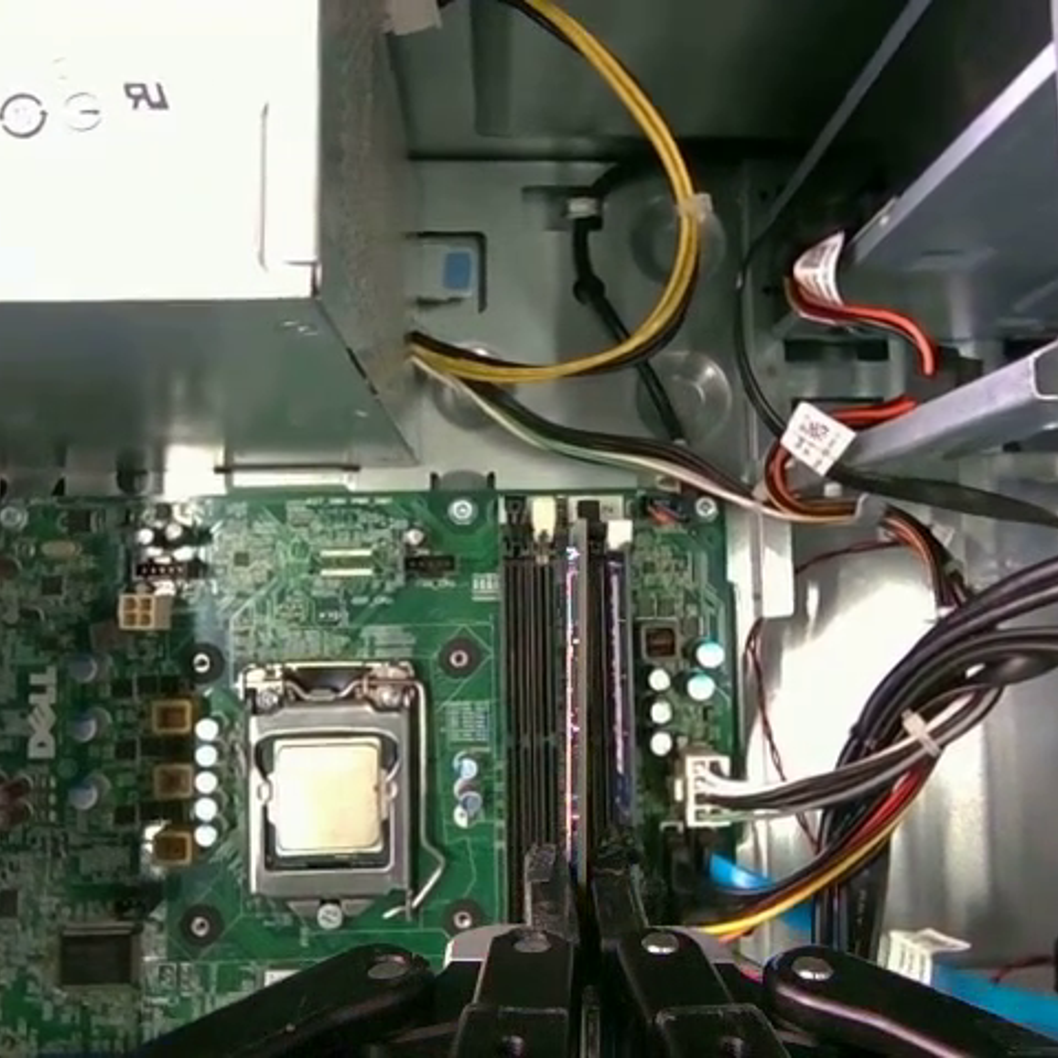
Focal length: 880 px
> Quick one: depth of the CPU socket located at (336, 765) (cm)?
approx. 24.8 cm
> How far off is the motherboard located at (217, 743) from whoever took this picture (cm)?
approx. 25.2 cm
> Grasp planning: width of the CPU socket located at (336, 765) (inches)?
approx. 1.9 in
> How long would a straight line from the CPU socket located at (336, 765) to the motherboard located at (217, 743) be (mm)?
approx. 36 mm
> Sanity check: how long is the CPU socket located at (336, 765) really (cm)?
approx. 6.6 cm
